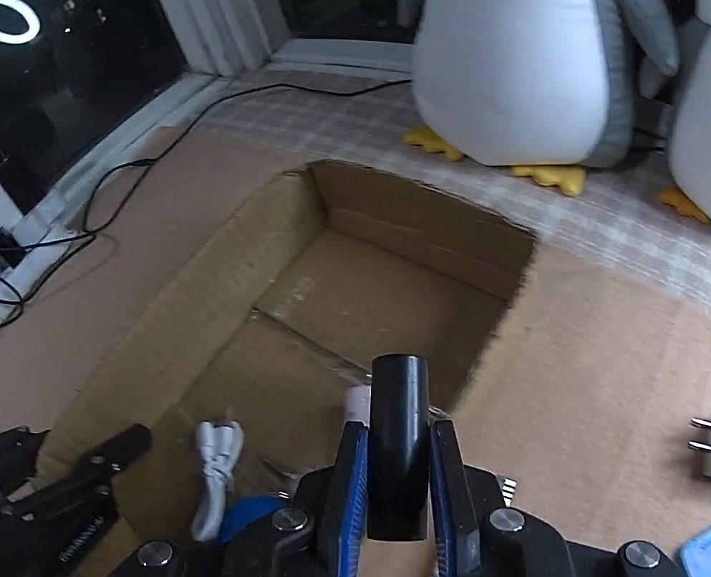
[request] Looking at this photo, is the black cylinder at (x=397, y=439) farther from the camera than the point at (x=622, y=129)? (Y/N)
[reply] N
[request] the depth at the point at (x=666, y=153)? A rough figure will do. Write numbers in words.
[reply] twenty-six centimetres
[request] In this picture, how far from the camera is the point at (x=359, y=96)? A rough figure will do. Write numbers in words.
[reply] forty-five centimetres
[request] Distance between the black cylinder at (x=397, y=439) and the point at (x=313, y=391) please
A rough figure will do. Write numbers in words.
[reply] fourteen centimetres
